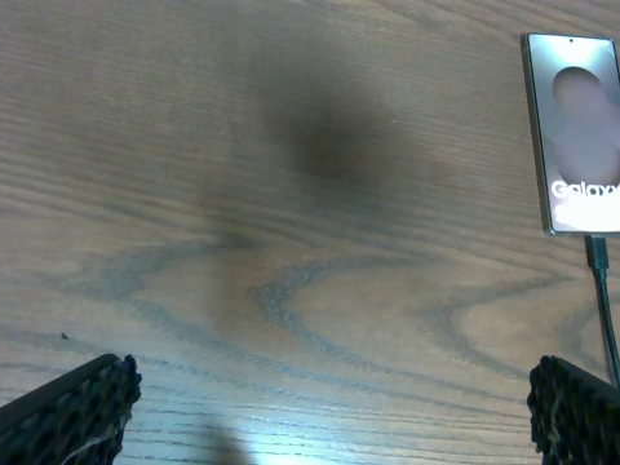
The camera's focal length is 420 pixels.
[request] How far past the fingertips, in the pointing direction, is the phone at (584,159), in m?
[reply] About 0.230 meters, forward only.
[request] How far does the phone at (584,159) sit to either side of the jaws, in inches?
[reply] 7.3 inches to the right, more or less.
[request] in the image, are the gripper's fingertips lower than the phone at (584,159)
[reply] Yes.
